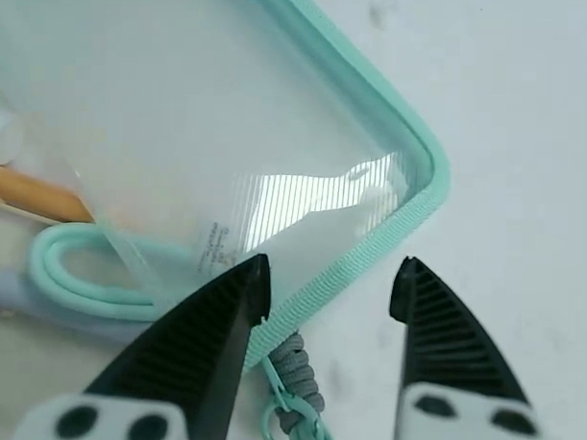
Q: Could you work out the distance between the mint loop strap at (80, 278) and the spot at pixel (44, 5) (mm)? Roughly is fine.
A: About 135 mm
Q: How far into the scene is the mint loop strap at (80, 278), counting from the camera (mm)? Roughly is fine.
A: About 161 mm
Q: What is the true 3D distance from the spot at pixel (577, 300) to the spot at pixel (136, 412) (mm)? Roughly is fine.
A: About 197 mm
Q: Need to know if the spot at pixel (397, 211) is further from the camera than the spot at pixel (136, 412). Answer yes or no.
A: Yes
